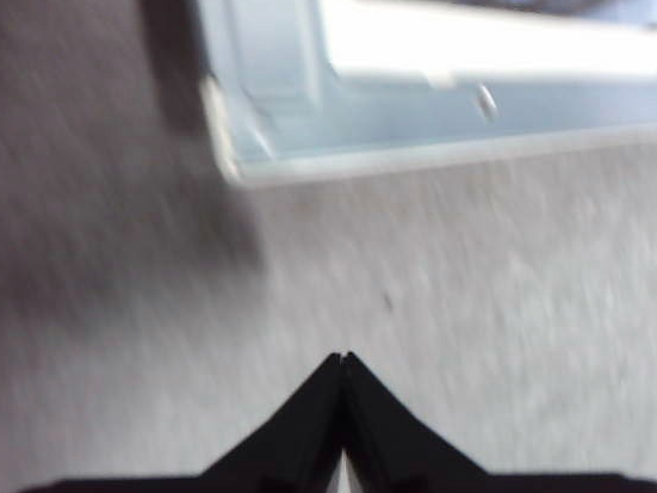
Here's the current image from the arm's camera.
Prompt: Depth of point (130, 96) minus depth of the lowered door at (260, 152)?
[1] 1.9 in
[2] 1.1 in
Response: 2

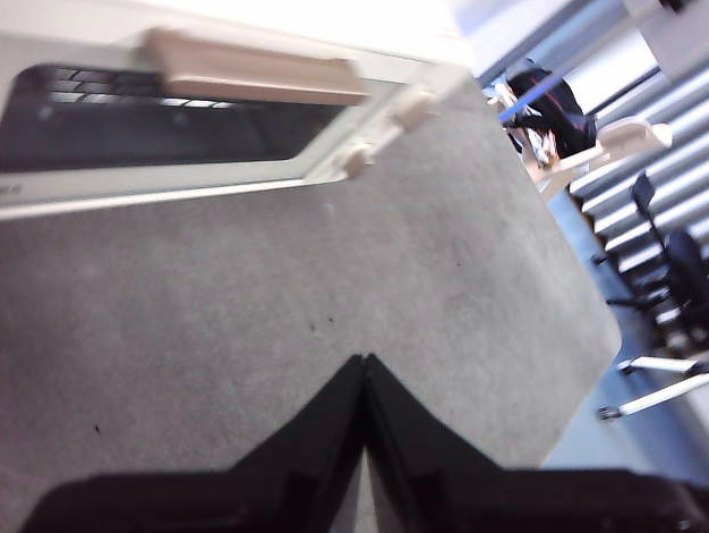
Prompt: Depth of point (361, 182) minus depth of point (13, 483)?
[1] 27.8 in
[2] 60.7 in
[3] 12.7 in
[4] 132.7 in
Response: 3

